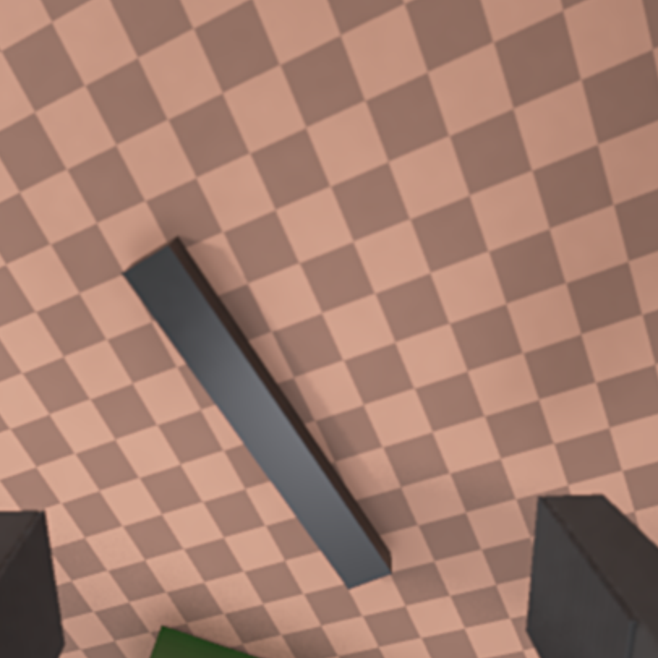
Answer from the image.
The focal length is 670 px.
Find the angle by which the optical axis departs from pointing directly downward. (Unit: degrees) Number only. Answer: 24
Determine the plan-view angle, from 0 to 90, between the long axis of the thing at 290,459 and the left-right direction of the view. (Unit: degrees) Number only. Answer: 60
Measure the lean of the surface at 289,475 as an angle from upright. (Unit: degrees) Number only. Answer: 90
